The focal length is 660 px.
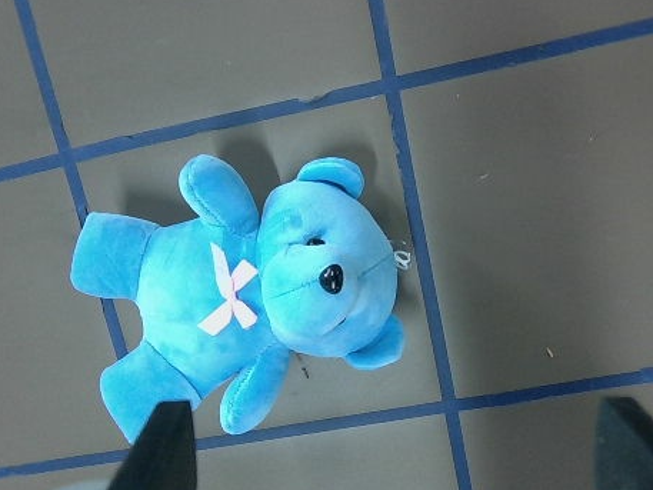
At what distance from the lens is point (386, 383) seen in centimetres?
47.7

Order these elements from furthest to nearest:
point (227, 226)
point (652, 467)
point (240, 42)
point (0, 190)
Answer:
point (0, 190) > point (240, 42) > point (227, 226) > point (652, 467)

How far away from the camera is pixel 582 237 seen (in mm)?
446

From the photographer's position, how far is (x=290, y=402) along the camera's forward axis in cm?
48.8

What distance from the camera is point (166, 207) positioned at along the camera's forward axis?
18.78 inches

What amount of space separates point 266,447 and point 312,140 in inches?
9.07

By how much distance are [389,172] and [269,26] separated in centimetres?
12.8

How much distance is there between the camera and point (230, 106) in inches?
18.18

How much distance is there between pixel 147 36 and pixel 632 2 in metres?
0.323

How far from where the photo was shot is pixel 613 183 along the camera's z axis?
43.8 cm

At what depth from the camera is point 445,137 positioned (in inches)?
17.60

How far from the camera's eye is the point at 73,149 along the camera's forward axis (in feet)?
1.576

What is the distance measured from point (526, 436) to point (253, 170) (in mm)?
272

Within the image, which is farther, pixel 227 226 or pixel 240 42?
pixel 240 42

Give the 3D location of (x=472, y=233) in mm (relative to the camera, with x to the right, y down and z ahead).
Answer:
(101, -8, 454)

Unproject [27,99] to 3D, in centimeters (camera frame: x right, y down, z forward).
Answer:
(-21.4, -10.5, 48.0)

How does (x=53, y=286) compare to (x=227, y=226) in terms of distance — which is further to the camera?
(x=53, y=286)

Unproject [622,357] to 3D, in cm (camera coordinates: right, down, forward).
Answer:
(20.5, 7.8, 45.3)

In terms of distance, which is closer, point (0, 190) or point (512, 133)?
point (512, 133)

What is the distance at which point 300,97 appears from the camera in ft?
1.493

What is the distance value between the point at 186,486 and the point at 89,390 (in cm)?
40.6

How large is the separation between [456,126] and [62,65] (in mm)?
280

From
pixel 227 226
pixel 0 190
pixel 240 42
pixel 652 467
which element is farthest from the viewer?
pixel 0 190
